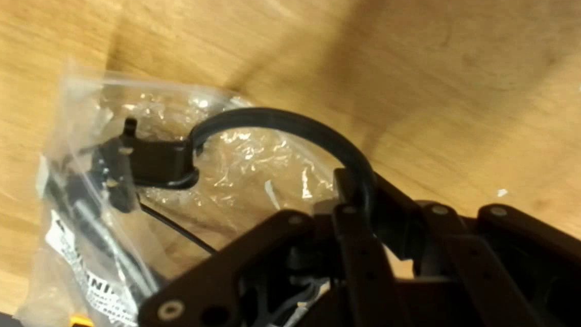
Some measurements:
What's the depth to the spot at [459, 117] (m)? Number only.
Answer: 0.198
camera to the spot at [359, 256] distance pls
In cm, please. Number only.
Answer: 9.5
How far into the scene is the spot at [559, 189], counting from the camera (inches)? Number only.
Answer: 8.6
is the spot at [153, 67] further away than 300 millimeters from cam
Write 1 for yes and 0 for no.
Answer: 0
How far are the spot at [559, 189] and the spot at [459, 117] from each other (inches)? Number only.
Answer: 3.3
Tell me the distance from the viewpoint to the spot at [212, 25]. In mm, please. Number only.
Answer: 183
